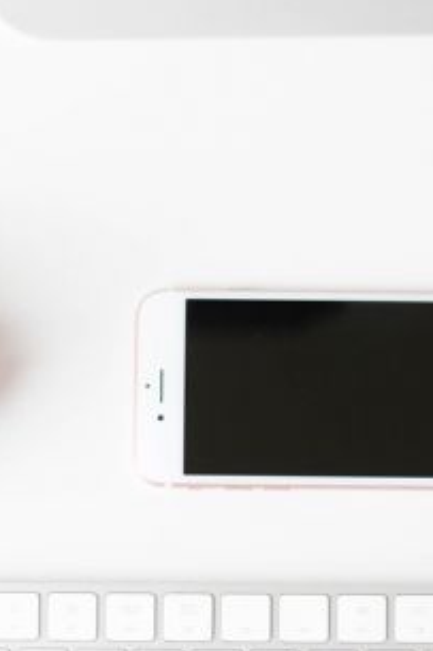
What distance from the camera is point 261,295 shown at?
0.71 meters

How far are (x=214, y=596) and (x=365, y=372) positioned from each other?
0.42 ft

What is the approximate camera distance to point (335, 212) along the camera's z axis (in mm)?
720

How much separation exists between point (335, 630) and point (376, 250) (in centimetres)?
18

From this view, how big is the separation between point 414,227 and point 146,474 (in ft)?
0.57

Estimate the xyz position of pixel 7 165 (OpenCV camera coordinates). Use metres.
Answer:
(-0.10, -0.08, 0.73)

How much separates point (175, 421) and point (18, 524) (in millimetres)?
90

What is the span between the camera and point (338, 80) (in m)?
0.72

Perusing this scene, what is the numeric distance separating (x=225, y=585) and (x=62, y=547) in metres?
0.08

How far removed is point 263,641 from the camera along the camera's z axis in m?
0.70

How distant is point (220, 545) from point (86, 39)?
250 millimetres

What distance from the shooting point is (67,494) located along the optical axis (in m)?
0.72

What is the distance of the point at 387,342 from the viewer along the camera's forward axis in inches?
27.9

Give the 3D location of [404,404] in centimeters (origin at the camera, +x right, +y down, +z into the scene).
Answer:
(9, 4, 71)

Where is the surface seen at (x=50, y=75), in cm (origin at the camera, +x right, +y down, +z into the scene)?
(-8, -12, 73)

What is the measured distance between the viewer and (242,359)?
0.71 meters

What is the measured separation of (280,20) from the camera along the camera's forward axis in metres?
0.70

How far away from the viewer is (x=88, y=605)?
705 mm
